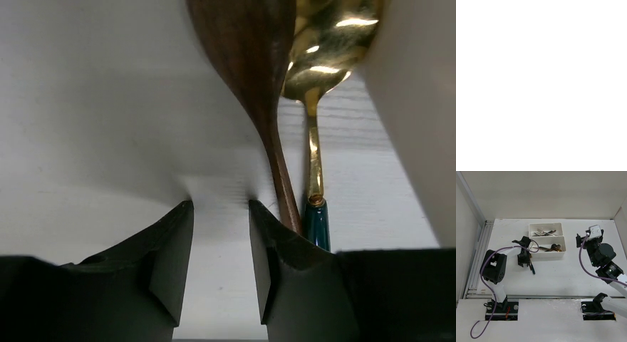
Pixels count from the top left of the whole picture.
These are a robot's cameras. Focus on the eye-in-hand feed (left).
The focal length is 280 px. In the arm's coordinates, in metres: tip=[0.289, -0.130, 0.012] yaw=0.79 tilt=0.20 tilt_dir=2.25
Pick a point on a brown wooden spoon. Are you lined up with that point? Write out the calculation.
Brown wooden spoon: at (249, 71)
Spot straight below the gripper: (219, 205)
Gap right in the image: about 0.012 m
Gap up in the image: about 0.076 m
Image right, in the arm's axes = (cos(yaw), sin(yaw)) = (cos(0.79), sin(0.79)) = (0.704, 0.710)
Image up, in the arm's axes = (-sin(yaw), cos(yaw)) = (-0.710, 0.704)
Move = gap right * image right + gap up * image up = 0.012 * (0.704, 0.710) + 0.076 * (-0.710, 0.704) = (-0.046, 0.062) m
New position = tip + move = (0.289, -0.130) + (-0.046, 0.062) = (0.243, -0.068) m
Distance to move = sqrt((-0.046)^2 + 0.062^2) = 0.077 m
Lined up (within 0.02 m)? 0.077 >= 0.02, so no
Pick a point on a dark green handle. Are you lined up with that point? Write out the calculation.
Dark green handle: at (316, 225)
Spot straight below the gripper: (219, 205)
Gap right in the image: about 0.050 m
Gap up in the image: about -0.007 m
Image right, in the arm's axes = (cos(yaw), sin(yaw)) = (cos(0.79), sin(0.79)) = (0.704, 0.710)
Image up, in the arm's axes = (-sin(yaw), cos(yaw)) = (-0.710, 0.704)
Move = gap right * image right + gap up * image up = 0.050 * (0.704, 0.710) + (-0.007) * (-0.710, 0.704) = (0.040, 0.031) m
New position = tip + move = (0.289, -0.130) + (0.040, 0.031) = (0.329, -0.099) m
Distance to move = sqrt(0.040^2 + 0.031^2) = 0.051 m
Lined up (within 0.02 m)? 0.051 >= 0.02, so no
